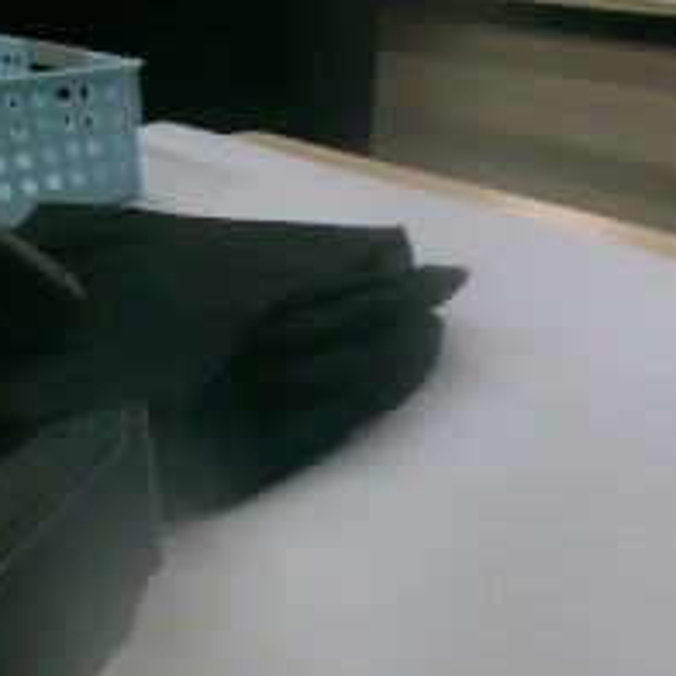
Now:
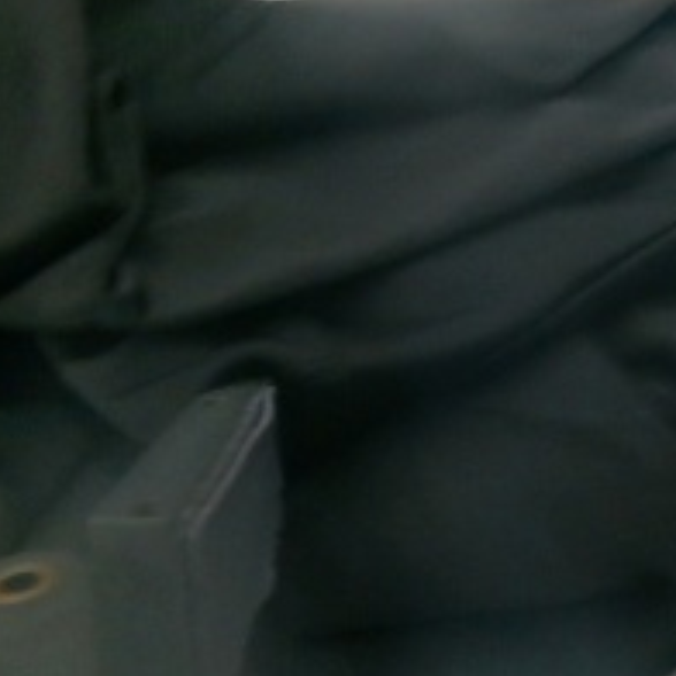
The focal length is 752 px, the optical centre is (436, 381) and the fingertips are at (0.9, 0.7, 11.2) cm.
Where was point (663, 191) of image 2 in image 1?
[384, 294]
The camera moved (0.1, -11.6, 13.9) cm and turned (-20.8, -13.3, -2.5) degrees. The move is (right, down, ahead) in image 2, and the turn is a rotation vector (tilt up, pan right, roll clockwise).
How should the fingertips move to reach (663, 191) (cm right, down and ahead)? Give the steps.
In image 1: (384, 294)
Lens distortion: small
Without the rotation = (384, 294) rotated by (20.8, 13.3, 2.5) degrees = (577, -12)
Parallax in y = -12 − 191 = -203 px
Pixels from centre = -12 − 381 = -393 px
Depth = (focal length × move down − pixels from centre × move ahead) / parallax = (752 × (-11.6) − (-393) × 13.9) / (-203) = (-8723.2 − (-5462.7)) / (-203) = -3260.5 / (-203) = 16.1 cm
Right of the camera = (x − centre x) × depth / focal length = (663 − 436) × 16.1 / 752 = 4.9 cm
Down from the camera = (y − centre y) × depth / focal length = (191 − 381) × 16.1 / 752 = -4.1 cm
From the fingertips = (right, down, depth) − fingertips = (4.9, -4.1, 16.1) − (0.9, 0.7, 11.2) = (4.0, -4.8, 4.9) cm
Between the fingers? no
